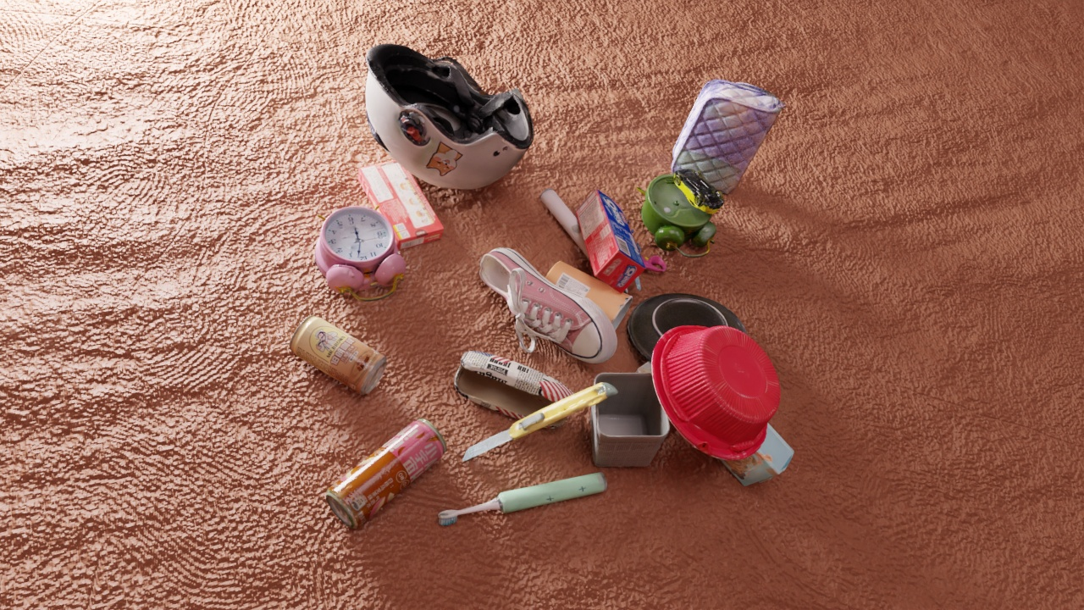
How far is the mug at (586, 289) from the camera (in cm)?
115.0
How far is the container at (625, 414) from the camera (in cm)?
101.6
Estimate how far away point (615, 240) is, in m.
1.151
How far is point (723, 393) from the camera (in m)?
0.964
